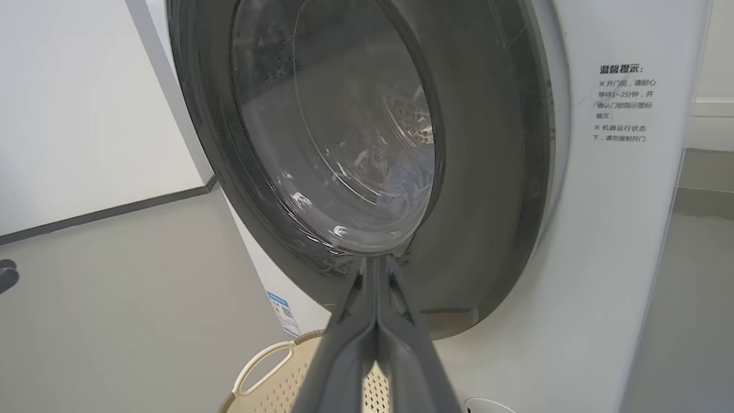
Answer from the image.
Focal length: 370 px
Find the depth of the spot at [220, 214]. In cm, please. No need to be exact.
142cm
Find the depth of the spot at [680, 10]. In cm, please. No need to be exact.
17cm
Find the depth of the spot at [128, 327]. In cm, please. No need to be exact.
88cm
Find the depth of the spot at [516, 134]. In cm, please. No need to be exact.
21cm
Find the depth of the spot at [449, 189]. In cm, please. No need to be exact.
27cm
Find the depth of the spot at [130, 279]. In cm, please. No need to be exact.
109cm
